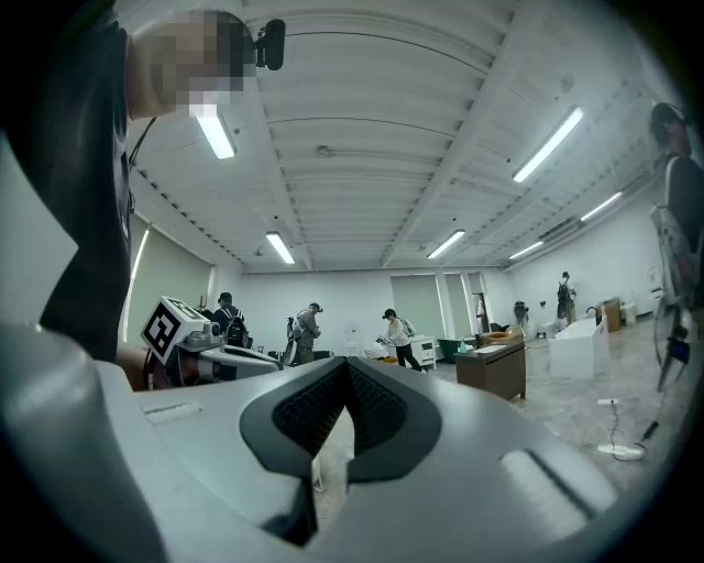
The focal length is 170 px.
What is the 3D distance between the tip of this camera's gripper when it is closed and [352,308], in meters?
4.056

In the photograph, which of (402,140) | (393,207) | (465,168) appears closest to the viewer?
(402,140)

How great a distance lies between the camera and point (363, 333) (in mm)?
3900

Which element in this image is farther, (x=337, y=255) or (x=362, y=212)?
(x=337, y=255)

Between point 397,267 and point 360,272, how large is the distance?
102.0 cm

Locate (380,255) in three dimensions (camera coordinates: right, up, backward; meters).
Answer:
(0.764, 0.497, -4.072)

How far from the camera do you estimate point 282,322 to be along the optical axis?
12.583 feet

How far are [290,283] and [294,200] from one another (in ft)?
8.280

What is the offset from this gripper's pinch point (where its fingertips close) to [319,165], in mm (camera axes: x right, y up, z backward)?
(-313, 1241, -1484)

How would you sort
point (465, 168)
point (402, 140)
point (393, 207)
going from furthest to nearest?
point (393, 207) → point (465, 168) → point (402, 140)

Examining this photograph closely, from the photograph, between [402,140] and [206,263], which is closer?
[402,140]

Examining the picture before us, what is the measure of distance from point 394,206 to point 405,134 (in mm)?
1111

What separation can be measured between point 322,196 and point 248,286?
3.320 metres

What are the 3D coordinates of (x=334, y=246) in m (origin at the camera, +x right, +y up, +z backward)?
(-0.302, 0.607, -3.463)

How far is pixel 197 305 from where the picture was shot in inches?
103.43

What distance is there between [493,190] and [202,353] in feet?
10.467

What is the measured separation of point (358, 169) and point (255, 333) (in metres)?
4.086

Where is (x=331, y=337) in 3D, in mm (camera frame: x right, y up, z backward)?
(-421, -1469, -3826)

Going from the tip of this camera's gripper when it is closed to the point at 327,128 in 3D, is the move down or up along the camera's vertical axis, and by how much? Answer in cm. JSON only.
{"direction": "up", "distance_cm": 137.3}

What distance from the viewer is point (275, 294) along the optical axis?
4.032m

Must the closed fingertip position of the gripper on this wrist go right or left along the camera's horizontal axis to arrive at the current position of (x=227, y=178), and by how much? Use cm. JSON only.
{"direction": "left", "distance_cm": 143.2}

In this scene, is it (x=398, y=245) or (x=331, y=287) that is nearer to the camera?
(x=398, y=245)

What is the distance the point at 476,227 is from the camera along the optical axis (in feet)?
9.396

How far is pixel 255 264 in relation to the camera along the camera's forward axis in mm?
4082

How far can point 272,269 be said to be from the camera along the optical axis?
4.068m

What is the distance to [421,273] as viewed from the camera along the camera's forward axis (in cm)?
457.2

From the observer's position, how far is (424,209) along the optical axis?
2094 mm
